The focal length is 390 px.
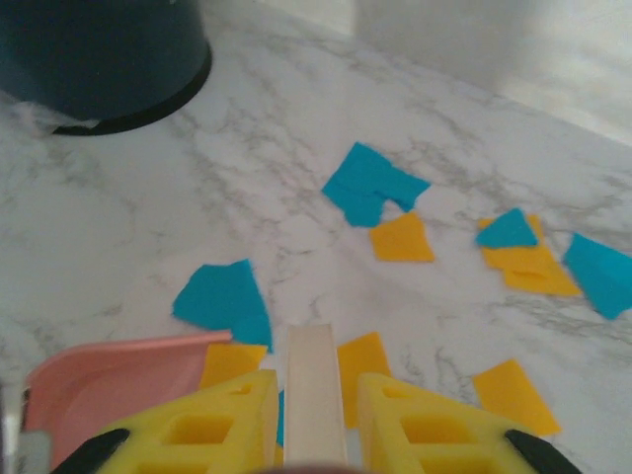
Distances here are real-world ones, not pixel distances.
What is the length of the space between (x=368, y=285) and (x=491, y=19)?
1.039 ft

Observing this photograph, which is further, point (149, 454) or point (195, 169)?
point (195, 169)

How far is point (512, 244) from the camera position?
1.142 ft

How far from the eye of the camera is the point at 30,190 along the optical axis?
0.339 meters

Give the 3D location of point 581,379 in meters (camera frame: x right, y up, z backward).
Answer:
(0.200, -0.105, -0.290)

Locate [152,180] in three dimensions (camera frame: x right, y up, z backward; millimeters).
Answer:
(-150, 55, -355)

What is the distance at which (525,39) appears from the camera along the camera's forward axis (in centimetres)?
40.3

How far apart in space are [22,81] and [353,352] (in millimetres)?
357

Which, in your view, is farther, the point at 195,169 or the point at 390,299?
the point at 195,169

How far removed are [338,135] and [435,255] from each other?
6.32 inches

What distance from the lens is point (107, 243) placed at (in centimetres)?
31.8

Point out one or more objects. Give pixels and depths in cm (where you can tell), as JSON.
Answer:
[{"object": "cream-white brush", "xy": [316, 355]}, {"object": "paper scraps", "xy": [370, 183], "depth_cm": 37.3}]

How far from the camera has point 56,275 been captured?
0.300 m

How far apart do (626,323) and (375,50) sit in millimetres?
396

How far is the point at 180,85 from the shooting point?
1.301 feet

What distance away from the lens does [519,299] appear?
0.321 m

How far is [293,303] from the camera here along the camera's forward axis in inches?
11.96

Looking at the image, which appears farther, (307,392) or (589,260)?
(589,260)
